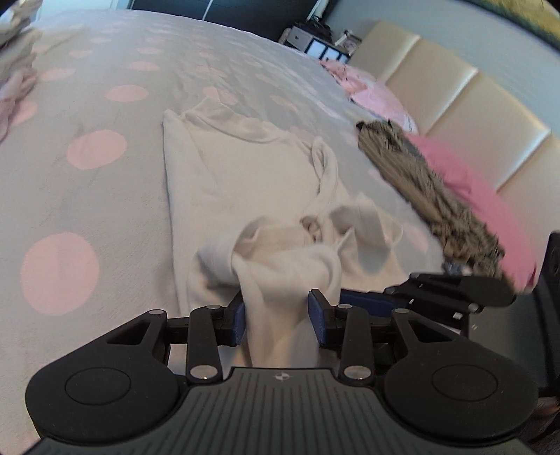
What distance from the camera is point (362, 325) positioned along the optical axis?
85mm

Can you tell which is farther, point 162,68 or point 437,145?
point 437,145

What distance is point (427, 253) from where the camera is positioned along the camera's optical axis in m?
0.417

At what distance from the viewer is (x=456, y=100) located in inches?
36.64

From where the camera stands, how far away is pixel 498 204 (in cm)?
64.4

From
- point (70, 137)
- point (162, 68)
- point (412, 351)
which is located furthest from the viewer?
point (162, 68)

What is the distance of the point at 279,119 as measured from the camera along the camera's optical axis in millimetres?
478

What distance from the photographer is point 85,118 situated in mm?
240

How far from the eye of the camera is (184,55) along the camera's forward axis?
0.526 m

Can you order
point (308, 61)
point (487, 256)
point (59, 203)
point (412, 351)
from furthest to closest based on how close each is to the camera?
point (308, 61)
point (487, 256)
point (59, 203)
point (412, 351)

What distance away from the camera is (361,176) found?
0.480 meters

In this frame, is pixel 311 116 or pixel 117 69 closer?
pixel 117 69

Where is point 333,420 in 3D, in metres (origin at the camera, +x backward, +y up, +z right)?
(-0.044, -0.039, 0.011)

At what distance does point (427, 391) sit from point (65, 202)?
27.1 cm

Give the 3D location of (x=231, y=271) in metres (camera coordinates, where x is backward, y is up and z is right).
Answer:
(-0.149, -0.021, -0.029)

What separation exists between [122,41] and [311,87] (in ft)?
2.047

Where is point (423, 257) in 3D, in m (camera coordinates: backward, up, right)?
(-0.401, -0.040, 0.243)

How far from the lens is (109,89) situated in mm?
298

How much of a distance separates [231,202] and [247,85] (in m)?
0.426

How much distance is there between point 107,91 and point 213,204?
0.961ft

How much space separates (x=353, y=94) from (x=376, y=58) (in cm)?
66.9

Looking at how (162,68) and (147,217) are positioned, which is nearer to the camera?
(147,217)

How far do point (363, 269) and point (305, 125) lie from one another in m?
0.381
